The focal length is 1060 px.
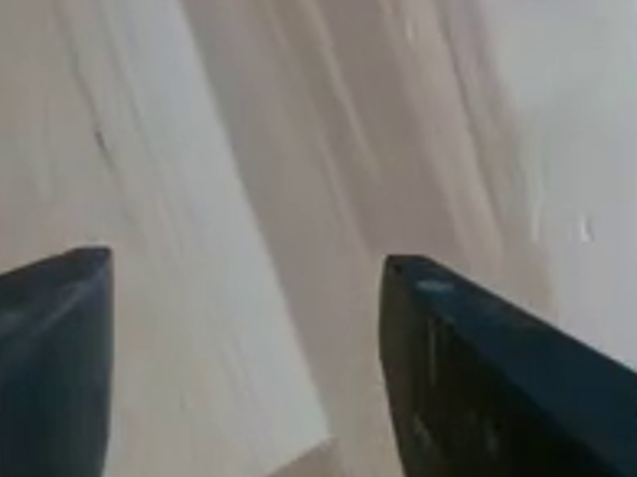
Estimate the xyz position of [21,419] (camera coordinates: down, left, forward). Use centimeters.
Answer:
(1.2, 2.0, 7.0)

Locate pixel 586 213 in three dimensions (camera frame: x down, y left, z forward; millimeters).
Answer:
(-6, -52, 221)

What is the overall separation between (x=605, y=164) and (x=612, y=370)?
144 mm

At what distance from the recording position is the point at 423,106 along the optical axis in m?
0.192

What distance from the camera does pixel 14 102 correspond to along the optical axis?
5.97 inches

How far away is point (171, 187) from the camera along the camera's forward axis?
170 millimetres

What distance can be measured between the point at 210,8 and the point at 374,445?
90 millimetres

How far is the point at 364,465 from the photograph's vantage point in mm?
208

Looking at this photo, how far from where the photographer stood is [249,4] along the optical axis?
0.552 feet

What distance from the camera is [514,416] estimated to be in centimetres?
7.9

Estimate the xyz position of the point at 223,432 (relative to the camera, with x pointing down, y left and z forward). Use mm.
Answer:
(33, 17, 188)

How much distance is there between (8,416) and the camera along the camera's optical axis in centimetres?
6.9

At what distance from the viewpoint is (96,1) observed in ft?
0.505

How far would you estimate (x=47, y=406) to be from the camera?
2.99 inches
